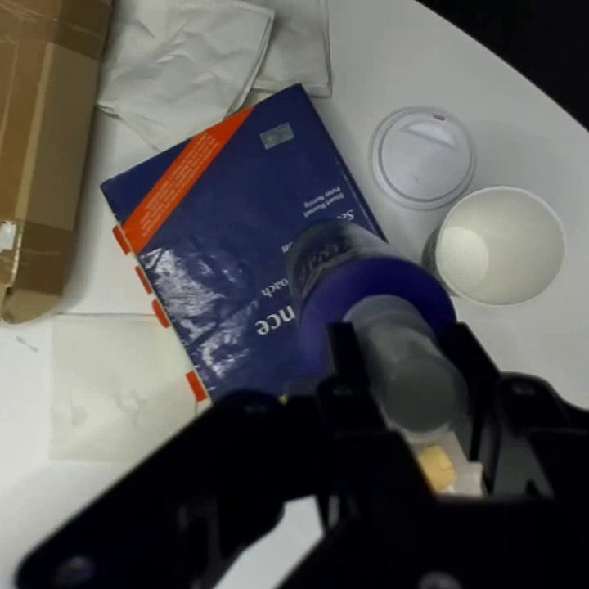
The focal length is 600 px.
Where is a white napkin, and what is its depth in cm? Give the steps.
Pixel: (188, 43)
Endpoints: (107, 53), (250, 86)
Apparent size = sqrt((250 - 107)^2 + (86 - 53)^2) = 147 px
Real size ≈ 12.9 cm
Distance = focal length * real size / apparent size = 600 * 12.9 / 147 = 52.7 cm
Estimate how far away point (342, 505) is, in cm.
10.2
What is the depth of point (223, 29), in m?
0.50
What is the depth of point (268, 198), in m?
0.48
